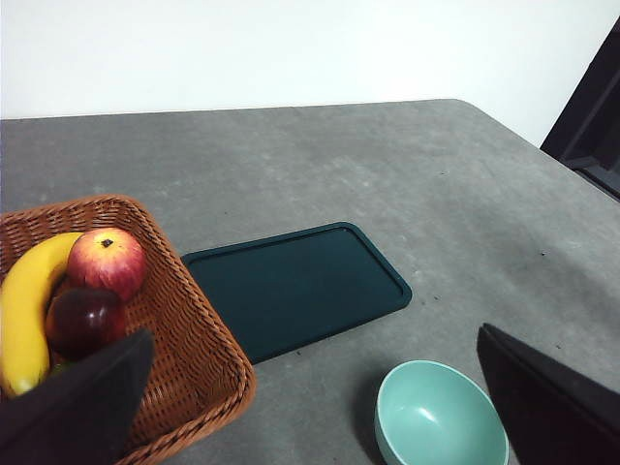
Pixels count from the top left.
Depth estimate for the banana at x=24, y=301, please. Tell me briefly.
Answer:
In camera coordinates, the banana at x=24, y=301 has a depth of 38.2 centimeters.
How far across, left or right, is the banana at x=24, y=301 from the jaws? Tell me briefly.
Answer:
Taken left-right from the claw, the banana at x=24, y=301 is located 25.4 centimeters left.
